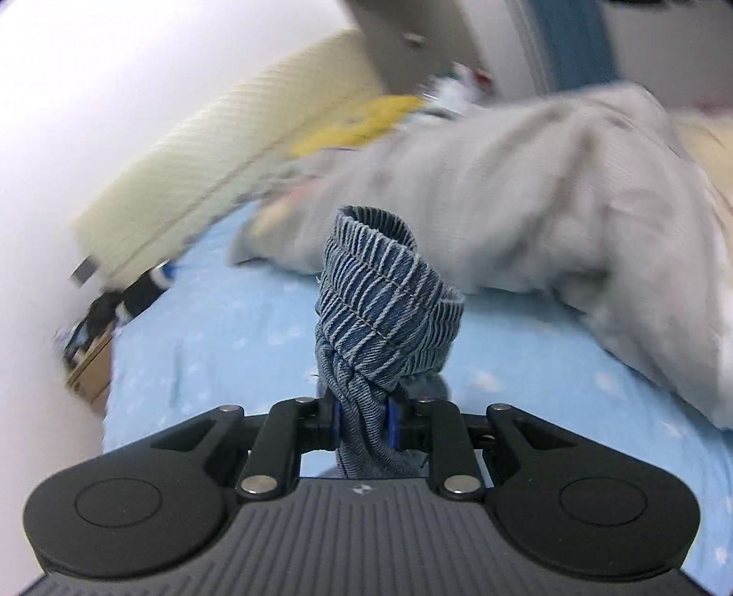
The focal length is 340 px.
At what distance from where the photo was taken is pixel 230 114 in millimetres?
1340

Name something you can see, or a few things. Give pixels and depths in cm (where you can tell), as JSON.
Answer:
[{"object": "sheet", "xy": [217, 340], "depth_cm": 79.2}, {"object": "cardboard box", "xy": [90, 372], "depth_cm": 114.7}, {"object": "pale padded headboard", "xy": [217, 159], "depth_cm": 139.3}, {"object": "white wall", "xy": [64, 135]}]

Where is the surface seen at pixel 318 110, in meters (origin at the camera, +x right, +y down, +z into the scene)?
(-0.230, -0.911, 1.503)

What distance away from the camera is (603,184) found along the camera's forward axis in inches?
12.32

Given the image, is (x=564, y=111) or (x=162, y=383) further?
(x=162, y=383)

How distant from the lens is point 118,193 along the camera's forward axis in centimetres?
122.5

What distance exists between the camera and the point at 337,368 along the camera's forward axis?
0.369ft

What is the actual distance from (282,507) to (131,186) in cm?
168.3

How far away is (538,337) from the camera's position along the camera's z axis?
16.91 inches

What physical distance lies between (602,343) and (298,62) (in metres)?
1.682

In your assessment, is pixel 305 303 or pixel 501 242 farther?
pixel 305 303

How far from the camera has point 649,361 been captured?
28.6cm

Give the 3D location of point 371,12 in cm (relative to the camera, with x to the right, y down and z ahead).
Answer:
(3.4, -156.0, 141.6)

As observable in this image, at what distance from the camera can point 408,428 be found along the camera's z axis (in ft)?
0.291

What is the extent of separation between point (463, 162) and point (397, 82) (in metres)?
1.600

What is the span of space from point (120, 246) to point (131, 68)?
0.879 metres

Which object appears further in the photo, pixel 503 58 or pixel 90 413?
pixel 503 58

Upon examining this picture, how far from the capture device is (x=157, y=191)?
131.3 cm
